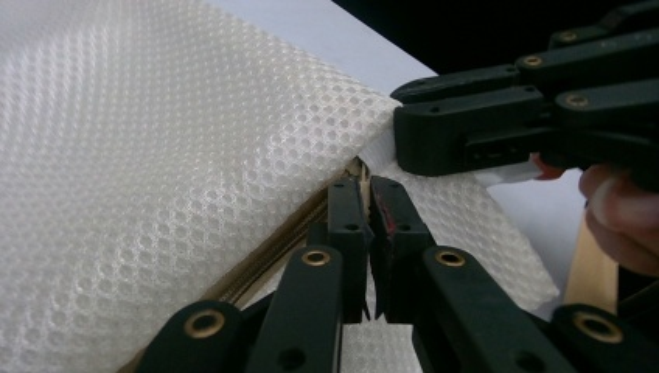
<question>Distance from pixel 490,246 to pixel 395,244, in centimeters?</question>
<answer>About 6.4 centimeters apart.</answer>
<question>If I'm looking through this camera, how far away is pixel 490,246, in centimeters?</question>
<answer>Maybe 12.1 centimeters.</answer>
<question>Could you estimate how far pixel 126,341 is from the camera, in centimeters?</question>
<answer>It's roughly 9.0 centimeters from the lens.</answer>
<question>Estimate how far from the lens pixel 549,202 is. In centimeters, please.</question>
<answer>That's 26.1 centimeters.</answer>
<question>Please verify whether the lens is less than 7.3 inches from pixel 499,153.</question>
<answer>Yes</answer>
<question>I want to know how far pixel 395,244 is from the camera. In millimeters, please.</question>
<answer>The depth is 74 millimeters.</answer>
